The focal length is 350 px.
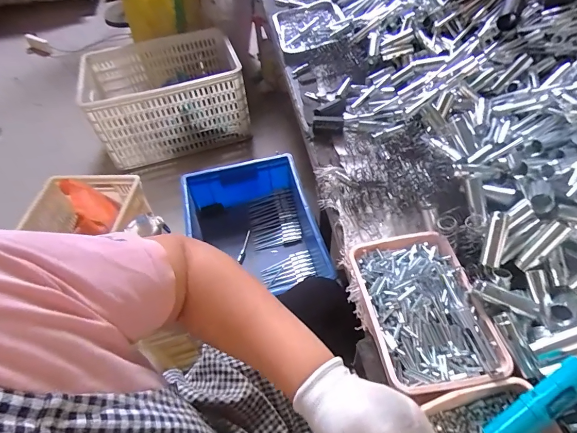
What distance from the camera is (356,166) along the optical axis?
647 millimetres

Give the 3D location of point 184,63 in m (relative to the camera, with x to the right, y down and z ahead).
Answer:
(-0.515, -0.757, 1.748)

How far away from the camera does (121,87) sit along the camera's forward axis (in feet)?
5.783

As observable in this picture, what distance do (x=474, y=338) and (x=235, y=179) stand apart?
2.338 feet

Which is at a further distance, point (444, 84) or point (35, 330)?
point (444, 84)

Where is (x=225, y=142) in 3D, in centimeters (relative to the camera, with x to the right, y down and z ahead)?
(-29.2, -34.4, 163.3)

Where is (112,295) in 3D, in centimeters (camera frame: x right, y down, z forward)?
(-13.6, 6.1, 27.2)

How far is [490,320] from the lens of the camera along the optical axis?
42.1 centimetres

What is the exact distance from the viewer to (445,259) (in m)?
0.477

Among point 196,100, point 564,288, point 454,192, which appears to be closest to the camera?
point 564,288

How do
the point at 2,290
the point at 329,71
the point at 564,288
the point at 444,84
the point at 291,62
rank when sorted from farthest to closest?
the point at 291,62 > the point at 329,71 > the point at 444,84 > the point at 564,288 > the point at 2,290

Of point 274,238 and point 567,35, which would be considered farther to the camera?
point 274,238

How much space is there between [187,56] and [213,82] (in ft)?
1.452

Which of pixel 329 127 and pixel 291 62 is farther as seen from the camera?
pixel 291 62

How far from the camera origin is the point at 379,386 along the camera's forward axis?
1.021ft

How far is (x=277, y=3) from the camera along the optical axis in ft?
3.771

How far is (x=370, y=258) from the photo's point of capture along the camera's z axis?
493 mm

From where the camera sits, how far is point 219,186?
3.190 feet

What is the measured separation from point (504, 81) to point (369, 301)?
1.521ft

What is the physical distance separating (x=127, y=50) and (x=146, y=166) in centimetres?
54.2

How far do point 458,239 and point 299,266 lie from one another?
455 mm

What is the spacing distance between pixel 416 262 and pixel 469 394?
16.3cm

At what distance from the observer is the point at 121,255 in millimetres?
305
